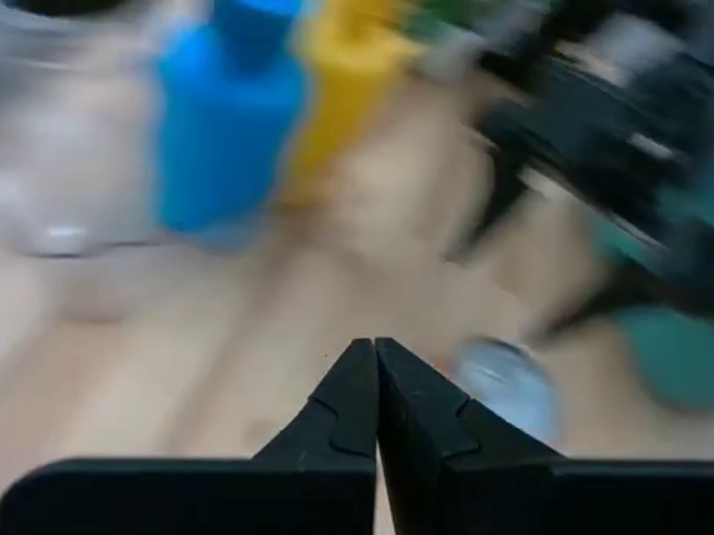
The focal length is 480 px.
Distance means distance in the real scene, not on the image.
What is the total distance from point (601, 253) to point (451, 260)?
0.181 meters

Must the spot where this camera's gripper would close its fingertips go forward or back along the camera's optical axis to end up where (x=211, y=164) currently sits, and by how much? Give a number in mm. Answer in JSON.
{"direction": "forward", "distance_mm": 146}

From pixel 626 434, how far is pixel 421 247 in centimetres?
22.1

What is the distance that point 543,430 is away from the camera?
14.04 inches

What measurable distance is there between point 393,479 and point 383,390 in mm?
16

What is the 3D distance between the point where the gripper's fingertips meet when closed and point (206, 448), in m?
0.206

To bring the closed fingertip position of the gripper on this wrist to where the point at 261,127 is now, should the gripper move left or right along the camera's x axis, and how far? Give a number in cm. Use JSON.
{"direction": "left", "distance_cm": 5.2}

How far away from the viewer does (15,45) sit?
34.0cm

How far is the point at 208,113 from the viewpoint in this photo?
0.228m

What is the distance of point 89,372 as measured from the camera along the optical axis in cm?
26.7

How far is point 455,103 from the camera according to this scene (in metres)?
0.516

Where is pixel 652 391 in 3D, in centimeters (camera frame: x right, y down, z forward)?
(25.3, 10.7, 42.2)

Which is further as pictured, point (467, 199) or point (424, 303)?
point (467, 199)

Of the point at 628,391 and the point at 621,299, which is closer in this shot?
the point at 621,299

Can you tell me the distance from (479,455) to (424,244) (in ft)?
1.159

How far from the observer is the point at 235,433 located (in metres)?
0.283

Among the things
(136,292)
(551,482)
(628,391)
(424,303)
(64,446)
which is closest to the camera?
(551,482)

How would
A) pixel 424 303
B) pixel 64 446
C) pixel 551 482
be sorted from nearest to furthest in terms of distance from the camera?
pixel 551 482
pixel 64 446
pixel 424 303

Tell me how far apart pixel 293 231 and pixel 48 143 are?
0.181 meters

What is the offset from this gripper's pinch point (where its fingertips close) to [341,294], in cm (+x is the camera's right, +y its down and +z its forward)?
(-1.6, 0.0, 24.4)

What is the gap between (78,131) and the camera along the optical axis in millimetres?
335

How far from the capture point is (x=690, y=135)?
236 millimetres

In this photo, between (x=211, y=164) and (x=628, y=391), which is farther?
(x=628, y=391)

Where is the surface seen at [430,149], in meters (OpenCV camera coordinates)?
(0.070, -0.113, 0.466)

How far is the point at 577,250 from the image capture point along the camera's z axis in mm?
476

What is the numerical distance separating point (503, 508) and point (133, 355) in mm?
279

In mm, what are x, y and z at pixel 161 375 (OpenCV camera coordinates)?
(-118, 65, 282)
